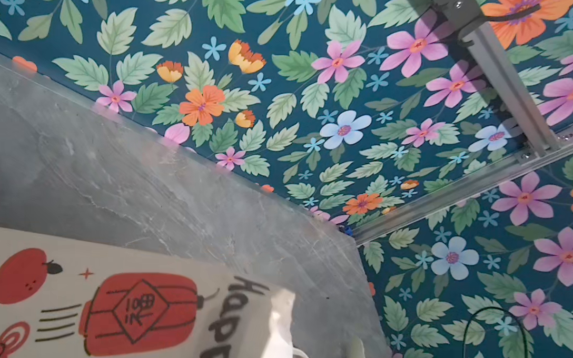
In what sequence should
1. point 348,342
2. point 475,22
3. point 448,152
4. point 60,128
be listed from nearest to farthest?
point 60,128
point 475,22
point 348,342
point 448,152

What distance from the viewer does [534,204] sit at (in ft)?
2.783

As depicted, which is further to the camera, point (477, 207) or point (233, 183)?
point (477, 207)

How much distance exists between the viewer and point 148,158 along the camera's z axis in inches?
20.28

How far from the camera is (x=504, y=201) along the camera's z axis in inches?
34.51

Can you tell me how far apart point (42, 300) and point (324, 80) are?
52.2cm

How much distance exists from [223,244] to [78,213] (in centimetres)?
24.2

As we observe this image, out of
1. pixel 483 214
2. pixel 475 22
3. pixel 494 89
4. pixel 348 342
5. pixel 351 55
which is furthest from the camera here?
pixel 483 214

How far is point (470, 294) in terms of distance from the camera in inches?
33.48

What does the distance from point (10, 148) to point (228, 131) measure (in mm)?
357

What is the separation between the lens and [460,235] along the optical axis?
2.954 feet

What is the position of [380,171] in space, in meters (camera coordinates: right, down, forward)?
(0.182, -0.011, 0.830)

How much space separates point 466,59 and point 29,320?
2.197 feet

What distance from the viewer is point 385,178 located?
857 millimetres

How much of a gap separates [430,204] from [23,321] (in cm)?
90.2

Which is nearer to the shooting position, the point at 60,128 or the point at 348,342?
the point at 60,128

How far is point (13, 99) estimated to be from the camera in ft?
1.228

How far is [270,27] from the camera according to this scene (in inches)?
20.09

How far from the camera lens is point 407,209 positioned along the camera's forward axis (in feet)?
3.136

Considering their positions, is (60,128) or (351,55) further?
(351,55)

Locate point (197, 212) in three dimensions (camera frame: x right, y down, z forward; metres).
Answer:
(-0.144, 0.051, 0.545)

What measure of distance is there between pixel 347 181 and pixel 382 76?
0.836 ft

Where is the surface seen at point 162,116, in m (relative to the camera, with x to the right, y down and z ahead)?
(-0.206, -0.098, 0.563)
